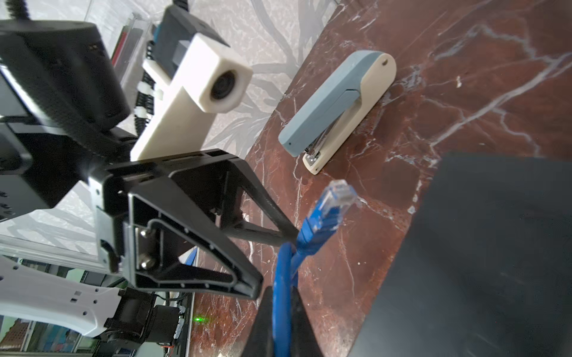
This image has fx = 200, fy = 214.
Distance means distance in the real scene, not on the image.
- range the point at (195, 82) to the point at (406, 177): 17.8 centimeters
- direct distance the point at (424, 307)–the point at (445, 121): 13.9 centimeters
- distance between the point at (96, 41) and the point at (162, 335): 48.5 centimeters
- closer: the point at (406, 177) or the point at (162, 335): The point at (406, 177)
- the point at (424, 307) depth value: 11.4 centimeters
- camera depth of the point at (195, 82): 10.4 centimeters
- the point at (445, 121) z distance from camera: 16.9 centimeters
